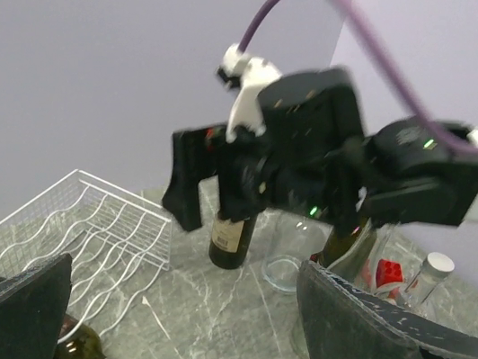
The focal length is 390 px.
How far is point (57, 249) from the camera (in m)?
0.75
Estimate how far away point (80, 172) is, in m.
0.79
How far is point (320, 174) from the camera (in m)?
0.29
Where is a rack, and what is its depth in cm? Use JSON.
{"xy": [84, 219], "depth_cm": 80.7}
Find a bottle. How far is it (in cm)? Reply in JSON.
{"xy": [230, 233], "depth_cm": 68.6}
